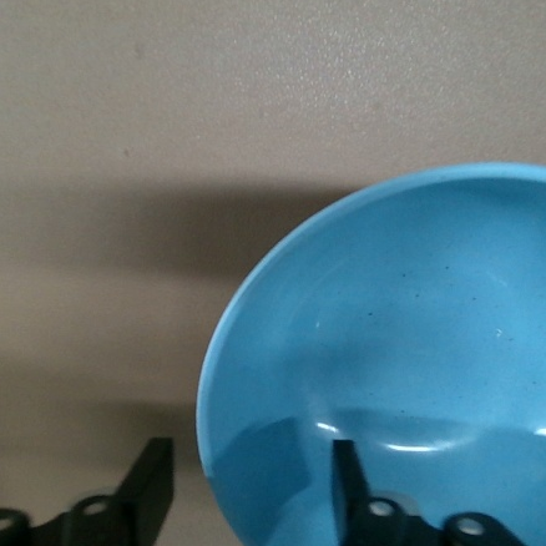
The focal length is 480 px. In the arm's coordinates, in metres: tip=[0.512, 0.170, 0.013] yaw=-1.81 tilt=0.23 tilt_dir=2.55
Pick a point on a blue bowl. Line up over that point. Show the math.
Blue bowl: at (468, 320)
Going straight down, the gripper lands at: (251, 464)
Offset right in the picture ≈ 0.072 m
Offset up in the picture ≈ 0.047 m
Picture right, in the arm's axes = (cos(yaw), sin(yaw)) = (cos(-1.81), sin(-1.81)) = (-0.237, -0.972)
Picture up, in the arm's axes = (-sin(yaw), cos(yaw)) = (0.972, -0.237)
Move = offset right × picture right + offset up × picture up = 0.072 × (-0.237, -0.972) + 0.047 × (0.972, -0.237) = (0.029, -0.081) m
Goal = tip + move = (0.512, 0.170) + (0.029, -0.081) = (0.541, 0.089) m
Length of the move = √(0.029² + (-0.081)²) = 0.086 m
Lined up to begin with (within 0.02 m)? 0.086 ≥ 0.02, so no
